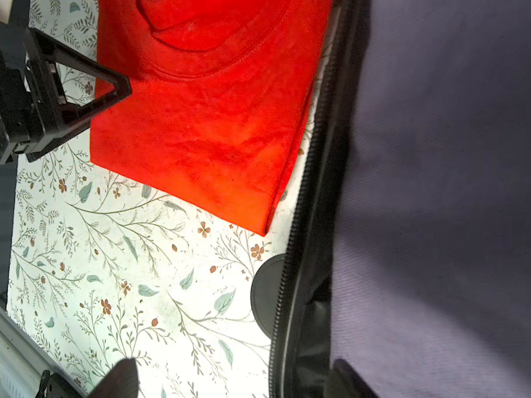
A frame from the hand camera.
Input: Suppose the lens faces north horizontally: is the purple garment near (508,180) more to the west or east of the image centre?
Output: East.
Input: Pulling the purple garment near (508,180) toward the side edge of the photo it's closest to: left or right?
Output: Right.
